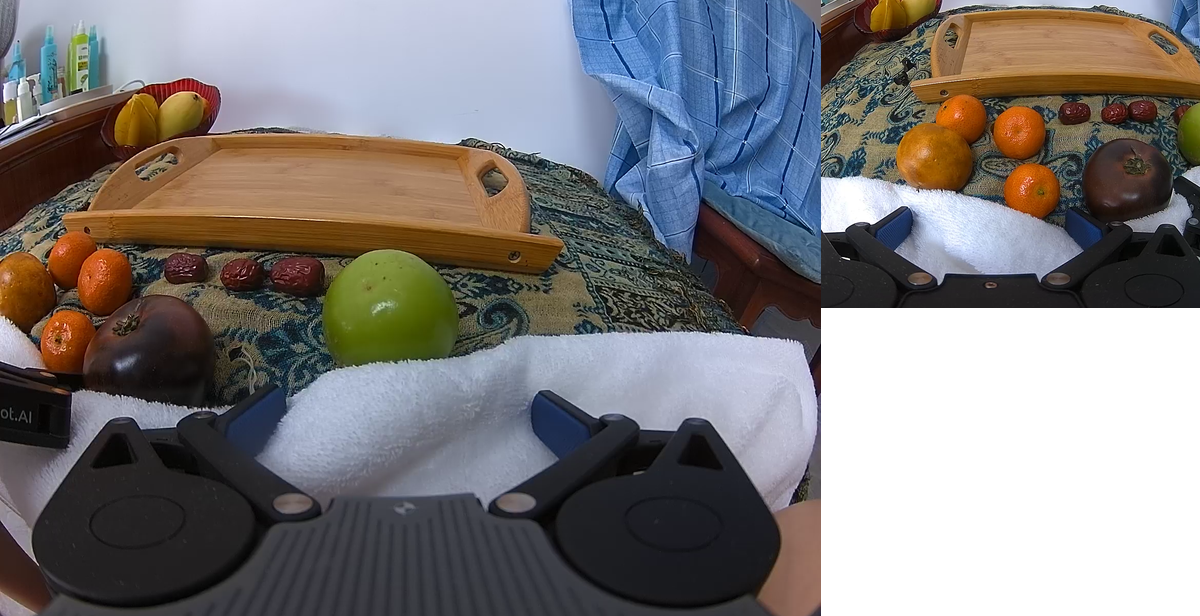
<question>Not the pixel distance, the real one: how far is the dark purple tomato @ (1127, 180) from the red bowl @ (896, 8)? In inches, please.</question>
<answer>~18.9 inches</answer>
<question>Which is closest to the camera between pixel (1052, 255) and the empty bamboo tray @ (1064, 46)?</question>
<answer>Pixel (1052, 255)</answer>
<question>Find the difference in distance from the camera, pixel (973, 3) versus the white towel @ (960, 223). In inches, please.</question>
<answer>~18.9 inches</answer>
